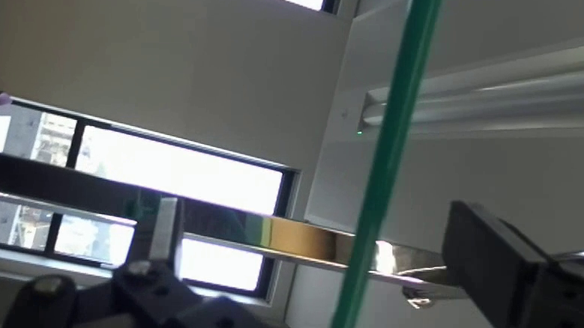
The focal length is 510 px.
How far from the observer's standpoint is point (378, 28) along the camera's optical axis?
263.0 centimetres

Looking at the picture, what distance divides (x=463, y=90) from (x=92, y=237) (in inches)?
112.82

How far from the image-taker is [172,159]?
150.91 inches

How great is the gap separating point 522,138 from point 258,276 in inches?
111.58

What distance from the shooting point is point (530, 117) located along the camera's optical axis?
161.9 centimetres

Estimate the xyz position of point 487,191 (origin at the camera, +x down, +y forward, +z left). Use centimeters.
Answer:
(8.5, 173.1, -60.2)

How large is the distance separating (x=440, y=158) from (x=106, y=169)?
2563mm

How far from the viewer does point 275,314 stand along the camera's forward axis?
4.027 m

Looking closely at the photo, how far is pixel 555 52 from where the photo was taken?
60.69 inches

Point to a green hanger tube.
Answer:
(389, 142)

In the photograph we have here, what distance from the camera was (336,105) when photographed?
9.488 ft

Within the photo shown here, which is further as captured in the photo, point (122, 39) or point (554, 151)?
point (122, 39)

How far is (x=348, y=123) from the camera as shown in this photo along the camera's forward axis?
2.710 metres

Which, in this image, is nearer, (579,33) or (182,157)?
(579,33)

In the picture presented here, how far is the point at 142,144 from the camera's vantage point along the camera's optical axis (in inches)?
147.86

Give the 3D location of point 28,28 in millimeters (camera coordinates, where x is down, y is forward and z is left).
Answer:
(-928, 3263, 1797)

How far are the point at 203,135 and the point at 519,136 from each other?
2.429 meters

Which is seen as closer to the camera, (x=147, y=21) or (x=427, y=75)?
(x=427, y=75)
